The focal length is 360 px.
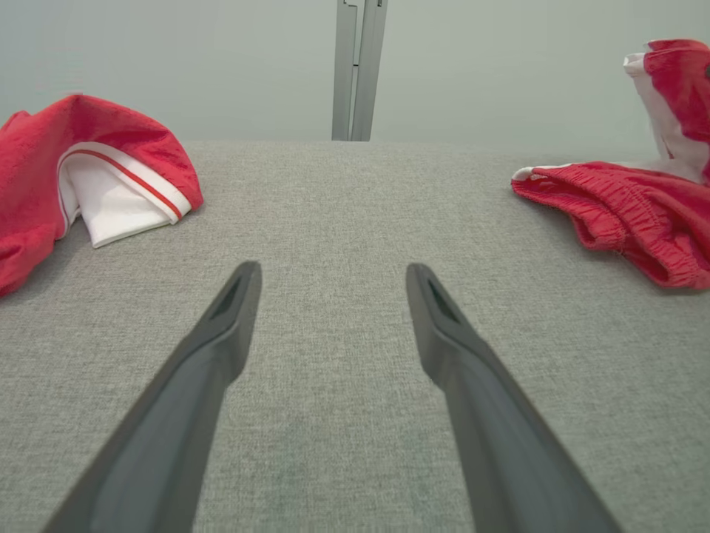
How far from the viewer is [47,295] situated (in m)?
0.184

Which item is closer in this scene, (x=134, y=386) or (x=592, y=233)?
(x=134, y=386)

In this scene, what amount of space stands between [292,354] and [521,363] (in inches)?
4.40

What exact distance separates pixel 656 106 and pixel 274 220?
324 millimetres

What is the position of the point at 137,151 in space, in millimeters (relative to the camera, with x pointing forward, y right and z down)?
(225, -145, -77)

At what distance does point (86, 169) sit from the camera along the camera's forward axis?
0.224m

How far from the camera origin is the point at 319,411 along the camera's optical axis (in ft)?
0.515

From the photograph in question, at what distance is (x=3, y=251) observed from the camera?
0.536 ft

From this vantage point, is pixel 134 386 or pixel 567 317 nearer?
pixel 134 386

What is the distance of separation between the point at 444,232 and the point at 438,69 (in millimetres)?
522

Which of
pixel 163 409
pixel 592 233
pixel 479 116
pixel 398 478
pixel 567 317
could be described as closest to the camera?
pixel 163 409

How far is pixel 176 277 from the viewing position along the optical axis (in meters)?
0.202

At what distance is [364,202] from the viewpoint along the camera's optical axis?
11.00 inches

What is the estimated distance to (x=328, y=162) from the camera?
1.106 ft

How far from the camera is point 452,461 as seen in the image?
0.150 meters

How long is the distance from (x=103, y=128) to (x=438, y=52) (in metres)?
0.592

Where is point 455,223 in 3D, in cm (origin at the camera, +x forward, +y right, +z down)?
(26.7, 7.2, -3.1)

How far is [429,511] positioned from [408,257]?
5.38 inches

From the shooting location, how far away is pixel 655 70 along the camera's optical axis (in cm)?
29.3

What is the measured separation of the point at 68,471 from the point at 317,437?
0.324ft

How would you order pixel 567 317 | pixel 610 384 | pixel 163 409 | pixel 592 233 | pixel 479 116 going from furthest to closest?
1. pixel 479 116
2. pixel 592 233
3. pixel 567 317
4. pixel 610 384
5. pixel 163 409

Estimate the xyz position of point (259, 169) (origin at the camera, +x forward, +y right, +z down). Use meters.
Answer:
(0.315, -0.085, -0.088)
